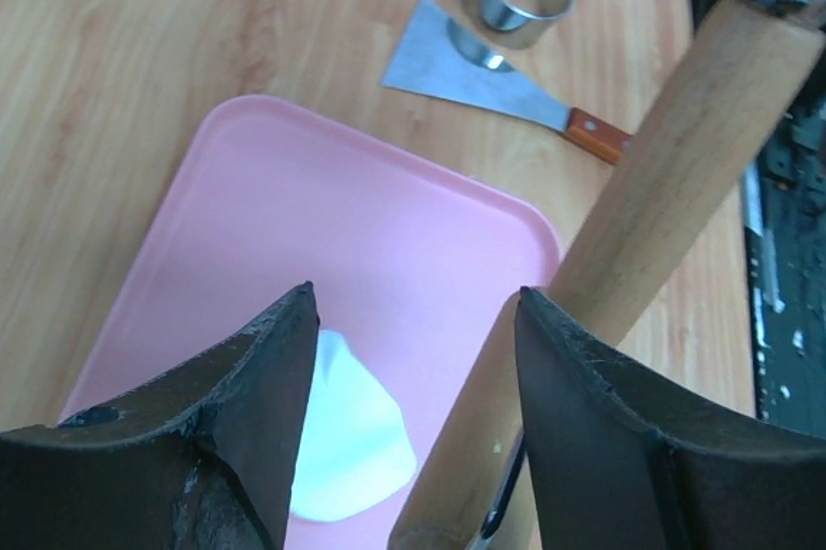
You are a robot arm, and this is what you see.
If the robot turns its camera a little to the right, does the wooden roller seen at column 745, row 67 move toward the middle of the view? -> yes
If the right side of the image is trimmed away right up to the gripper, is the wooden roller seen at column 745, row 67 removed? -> yes
